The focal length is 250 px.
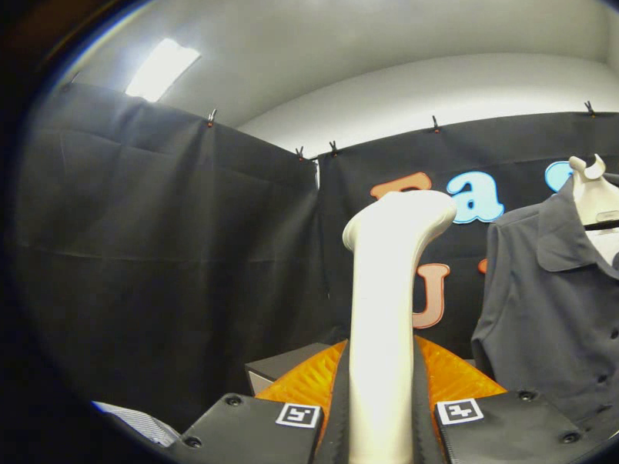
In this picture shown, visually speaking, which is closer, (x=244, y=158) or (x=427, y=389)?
(x=427, y=389)

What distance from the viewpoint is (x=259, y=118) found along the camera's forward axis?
9.942 feet

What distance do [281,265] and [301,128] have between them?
1.95 metres

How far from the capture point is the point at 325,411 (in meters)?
0.07

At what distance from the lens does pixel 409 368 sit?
88mm

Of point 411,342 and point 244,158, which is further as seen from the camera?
point 244,158

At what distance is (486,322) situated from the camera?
290mm

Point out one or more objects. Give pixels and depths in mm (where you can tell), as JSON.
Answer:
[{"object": "white garment steamer", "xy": [385, 311], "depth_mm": 111}, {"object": "dark grey button-up shirt", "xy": [589, 302], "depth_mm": 172}, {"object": "pale mannequin-style hanger", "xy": [596, 195]}]

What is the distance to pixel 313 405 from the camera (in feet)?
0.25

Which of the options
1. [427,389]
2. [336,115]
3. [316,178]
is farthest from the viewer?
[336,115]

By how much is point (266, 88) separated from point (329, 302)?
267.1 centimetres

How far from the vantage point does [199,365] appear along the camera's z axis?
0.72 meters

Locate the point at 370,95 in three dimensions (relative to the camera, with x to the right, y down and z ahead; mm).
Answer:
(488, -1508, 2043)

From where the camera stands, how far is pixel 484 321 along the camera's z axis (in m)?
0.30

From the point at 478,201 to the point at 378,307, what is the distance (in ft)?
3.24

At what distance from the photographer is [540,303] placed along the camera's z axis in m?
0.23

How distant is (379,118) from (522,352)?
2.18m

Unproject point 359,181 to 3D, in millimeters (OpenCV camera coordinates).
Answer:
(251, -302, 1256)
